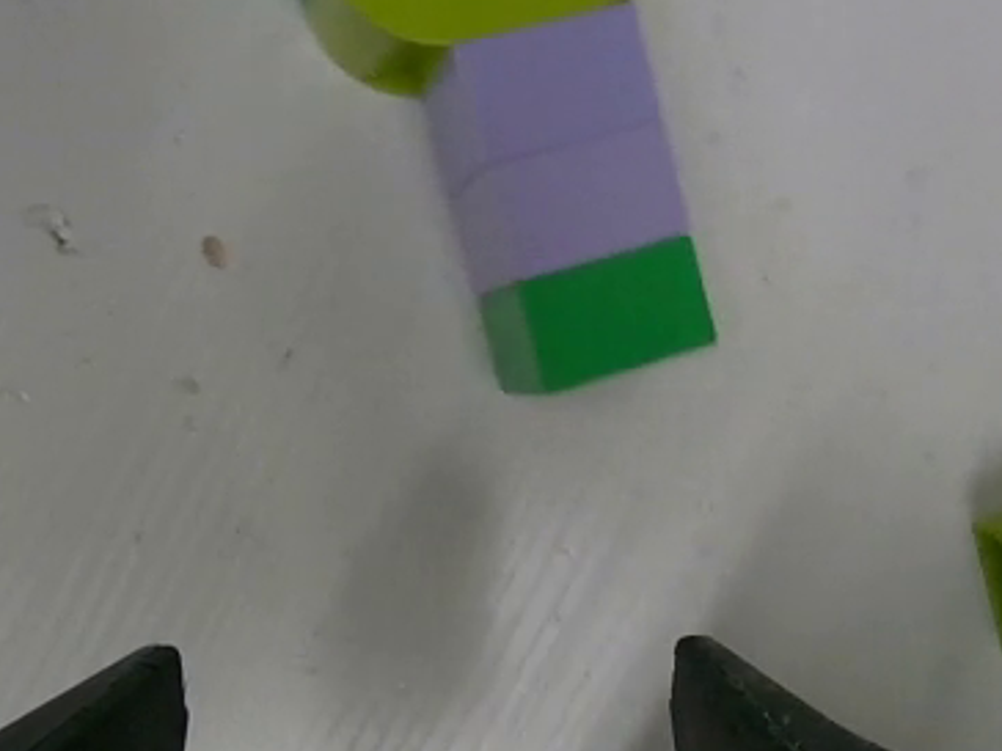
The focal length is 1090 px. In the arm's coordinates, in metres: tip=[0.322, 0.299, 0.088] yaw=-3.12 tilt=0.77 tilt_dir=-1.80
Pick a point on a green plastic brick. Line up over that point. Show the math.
Green plastic brick: pixel (604, 317)
Where the gripper would land: (363, 589)
Offset right in the picture: about 0.036 m
Offset up in the picture: about 0.049 m
Picture right, in the arm's axes = (cos(yaw), sin(yaw)) = (cos(-3.12), sin(-3.12)) = (-1.000, -0.022)
Picture up, in the arm's axes = (-sin(yaw), cos(yaw)) = (0.022, -1.000)
Move = offset right * picture right + offset up * picture up = 0.036 * (-1.000, -0.022) + 0.049 * (0.022, -1.000) = (-0.035, -0.050) m
New position = tip + move = (0.322, 0.299) + (-0.035, -0.050) = (0.287, 0.249) m
Distance to move = sqrt((-0.035)^2 + (-0.050)^2) = 0.061 m
Lined up to begin with (within 0.02 m)? 0.061 >= 0.02, so no
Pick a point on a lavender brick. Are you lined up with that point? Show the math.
Lavender brick: pixel (554, 83)
Where the gripper would land: (363, 589)
Offset right in the picture: about 0.028 m
Offset up in the picture: about 0.086 m
Picture right, in the arm's axes = (cos(yaw), sin(yaw)) = (cos(-3.12), sin(-3.12)) = (-1.000, -0.022)
Picture up, in the arm's axes = (-sin(yaw), cos(yaw)) = (0.022, -1.000)
Move = offset right * picture right + offset up * picture up = 0.028 * (-1.000, -0.022) + 0.086 * (0.022, -1.000) = (-0.026, -0.087) m
New position = tip + move = (0.322, 0.299) + (-0.026, -0.087) = (0.296, 0.212) m
Distance to move = sqrt((-0.026)^2 + (-0.087)^2) = 0.091 m
Lined up (within 0.02 m)? 0.091 >= 0.02, so no
